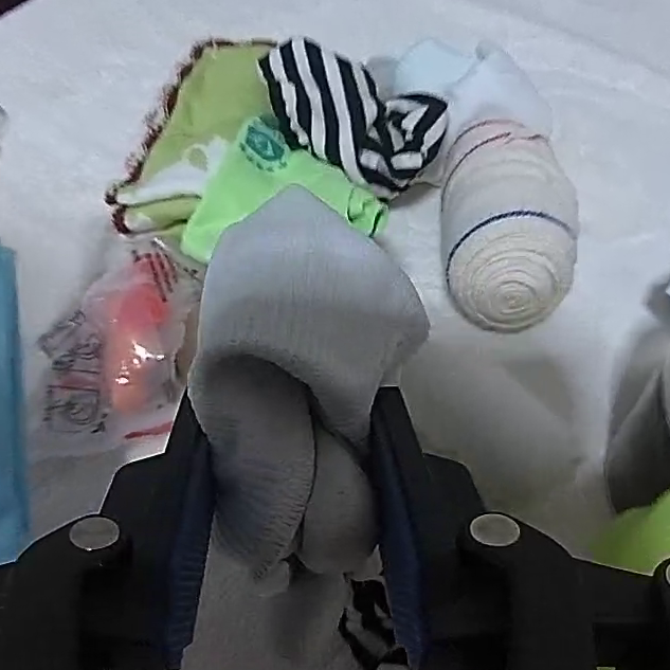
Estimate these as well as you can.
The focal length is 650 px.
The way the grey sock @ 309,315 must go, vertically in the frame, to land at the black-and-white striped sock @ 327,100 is up.
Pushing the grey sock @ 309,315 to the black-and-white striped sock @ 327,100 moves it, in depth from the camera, farther
